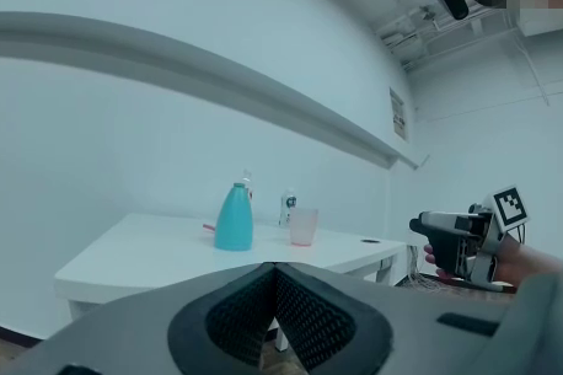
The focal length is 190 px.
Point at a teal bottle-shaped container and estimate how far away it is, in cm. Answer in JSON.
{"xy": [232, 219], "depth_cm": 36.3}
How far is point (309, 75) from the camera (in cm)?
106.6
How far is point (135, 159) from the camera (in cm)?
68.3
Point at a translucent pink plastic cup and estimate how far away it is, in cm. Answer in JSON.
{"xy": [303, 226], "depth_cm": 45.9}
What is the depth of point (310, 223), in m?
0.457
